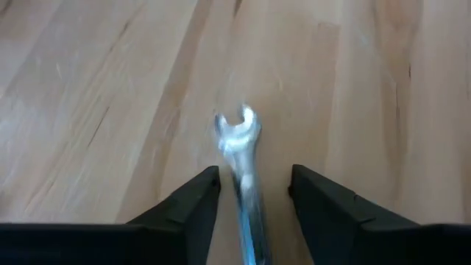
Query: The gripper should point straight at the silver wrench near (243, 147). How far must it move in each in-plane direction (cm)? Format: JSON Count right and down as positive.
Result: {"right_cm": -0.8, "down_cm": -1.8}
